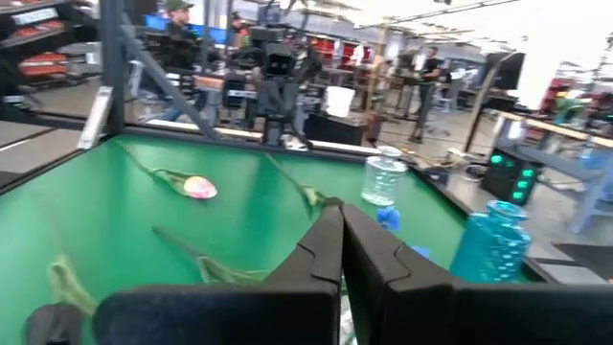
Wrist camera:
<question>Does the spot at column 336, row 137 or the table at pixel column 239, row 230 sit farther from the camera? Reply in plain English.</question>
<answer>Farther: the spot at column 336, row 137</answer>
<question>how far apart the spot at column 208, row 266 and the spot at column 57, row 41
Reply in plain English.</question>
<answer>I'd say 0.731 meters.</answer>
